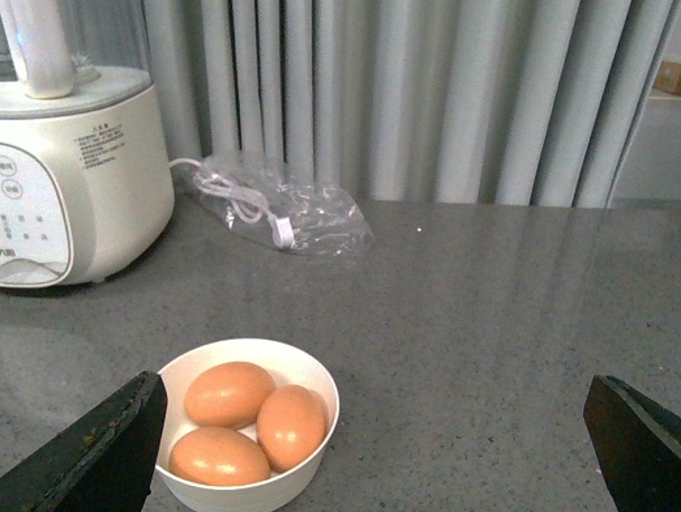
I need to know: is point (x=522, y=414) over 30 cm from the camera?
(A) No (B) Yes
B
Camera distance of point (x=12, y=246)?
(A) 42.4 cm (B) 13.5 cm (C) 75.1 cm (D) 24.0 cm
A
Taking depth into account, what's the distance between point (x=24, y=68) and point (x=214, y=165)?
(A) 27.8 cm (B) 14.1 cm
A
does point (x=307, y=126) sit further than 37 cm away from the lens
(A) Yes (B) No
A
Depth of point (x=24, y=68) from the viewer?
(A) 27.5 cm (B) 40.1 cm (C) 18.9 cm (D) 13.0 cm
B
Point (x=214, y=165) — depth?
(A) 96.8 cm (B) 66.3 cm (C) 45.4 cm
B
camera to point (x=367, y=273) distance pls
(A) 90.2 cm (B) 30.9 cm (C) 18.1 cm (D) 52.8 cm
D
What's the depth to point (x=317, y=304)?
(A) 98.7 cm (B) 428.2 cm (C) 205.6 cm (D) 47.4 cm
D
